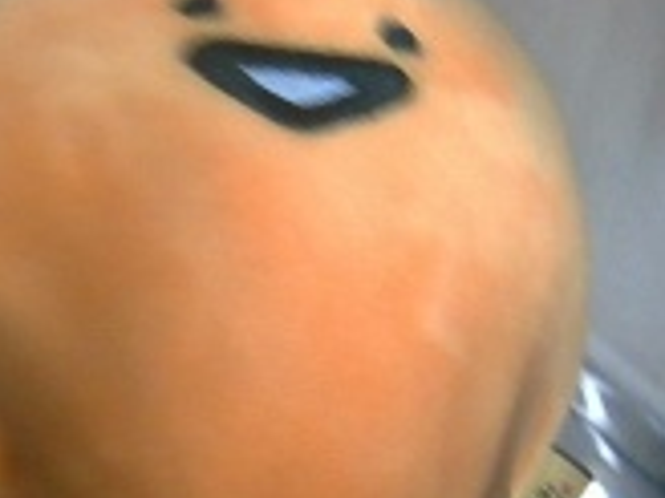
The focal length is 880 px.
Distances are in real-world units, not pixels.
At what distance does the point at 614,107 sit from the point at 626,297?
0.161ft

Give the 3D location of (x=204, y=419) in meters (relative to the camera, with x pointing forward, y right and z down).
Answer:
(0.098, -0.015, 0.019)

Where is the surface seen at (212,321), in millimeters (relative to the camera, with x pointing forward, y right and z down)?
(100, -14, 8)

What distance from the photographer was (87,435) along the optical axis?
10.0 cm

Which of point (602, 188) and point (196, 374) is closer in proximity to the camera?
point (196, 374)

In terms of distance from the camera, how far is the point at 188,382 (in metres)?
0.098

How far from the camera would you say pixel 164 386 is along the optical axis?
9.8 cm

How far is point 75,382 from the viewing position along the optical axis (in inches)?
3.96

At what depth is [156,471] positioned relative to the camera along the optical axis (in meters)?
0.097

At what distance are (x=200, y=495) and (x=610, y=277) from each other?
15.4 centimetres

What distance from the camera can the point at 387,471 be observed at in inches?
3.99

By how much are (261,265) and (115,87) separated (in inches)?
1.19

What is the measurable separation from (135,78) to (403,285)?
1.66 inches

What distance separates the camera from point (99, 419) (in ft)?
0.325

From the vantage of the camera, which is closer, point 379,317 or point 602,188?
point 379,317

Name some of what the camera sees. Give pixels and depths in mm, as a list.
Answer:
- toy (216, 366): 99 mm

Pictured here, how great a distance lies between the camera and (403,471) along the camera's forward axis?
0.336 feet
